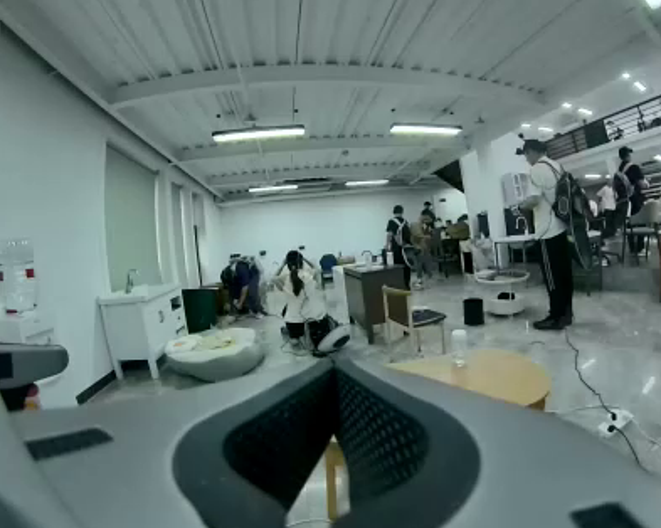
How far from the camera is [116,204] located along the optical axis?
2.558 m

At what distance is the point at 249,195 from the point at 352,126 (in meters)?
2.601

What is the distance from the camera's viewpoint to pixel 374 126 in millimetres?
3677

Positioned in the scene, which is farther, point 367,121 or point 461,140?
point 461,140

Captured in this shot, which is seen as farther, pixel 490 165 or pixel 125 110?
pixel 490 165

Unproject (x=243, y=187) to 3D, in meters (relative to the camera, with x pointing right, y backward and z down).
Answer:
(-1.826, -4.964, -1.558)

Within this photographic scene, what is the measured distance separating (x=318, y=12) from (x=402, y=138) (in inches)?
120.70

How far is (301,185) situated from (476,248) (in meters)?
3.626

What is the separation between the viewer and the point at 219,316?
4.191 metres

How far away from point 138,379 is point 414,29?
13.279 ft

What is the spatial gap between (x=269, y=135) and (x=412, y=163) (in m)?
3.123

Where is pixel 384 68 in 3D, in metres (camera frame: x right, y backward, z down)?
(0.550, -2.139, -2.019)

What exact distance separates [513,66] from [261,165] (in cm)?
442.4

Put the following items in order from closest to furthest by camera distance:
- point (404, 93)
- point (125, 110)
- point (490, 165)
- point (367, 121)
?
point (125, 110) → point (404, 93) → point (367, 121) → point (490, 165)

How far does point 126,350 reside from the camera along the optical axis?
196.3 centimetres

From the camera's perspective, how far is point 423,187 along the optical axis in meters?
4.955

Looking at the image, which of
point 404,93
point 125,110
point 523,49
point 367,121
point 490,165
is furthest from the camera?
point 490,165

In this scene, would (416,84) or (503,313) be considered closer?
(416,84)

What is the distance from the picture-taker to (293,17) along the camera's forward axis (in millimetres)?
1432

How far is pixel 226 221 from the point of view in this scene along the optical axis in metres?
5.080

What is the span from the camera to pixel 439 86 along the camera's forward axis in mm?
2258

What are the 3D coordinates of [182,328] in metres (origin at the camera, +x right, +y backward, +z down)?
(-1.788, -2.849, 0.814)

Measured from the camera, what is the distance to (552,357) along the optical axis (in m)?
1.525
